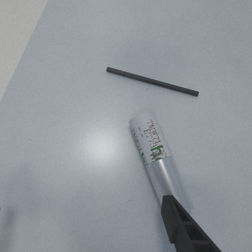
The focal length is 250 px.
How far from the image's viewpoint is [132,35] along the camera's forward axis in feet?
0.655

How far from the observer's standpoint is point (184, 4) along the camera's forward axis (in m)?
0.211

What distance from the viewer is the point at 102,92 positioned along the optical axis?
184 millimetres

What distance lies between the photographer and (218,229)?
16.3 centimetres

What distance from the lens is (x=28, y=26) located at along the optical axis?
0.646ft

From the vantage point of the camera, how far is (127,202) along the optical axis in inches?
6.45

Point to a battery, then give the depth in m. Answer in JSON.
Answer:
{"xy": [159, 159], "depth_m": 0.155}

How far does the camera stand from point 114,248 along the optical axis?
0.510 feet

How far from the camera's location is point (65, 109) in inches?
7.03
